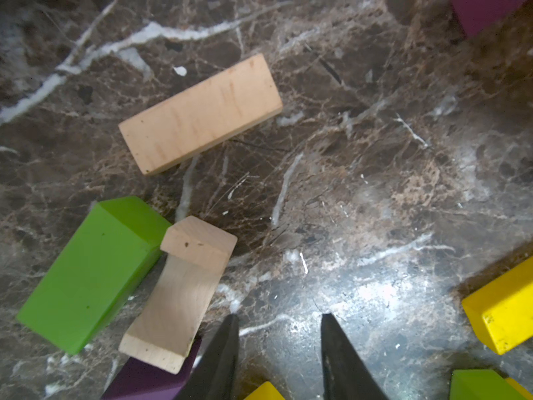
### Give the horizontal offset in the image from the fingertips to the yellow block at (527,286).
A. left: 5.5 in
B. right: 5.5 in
B. right: 5.5 in

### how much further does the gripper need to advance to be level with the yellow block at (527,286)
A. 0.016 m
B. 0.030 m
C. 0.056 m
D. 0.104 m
B. 0.030 m

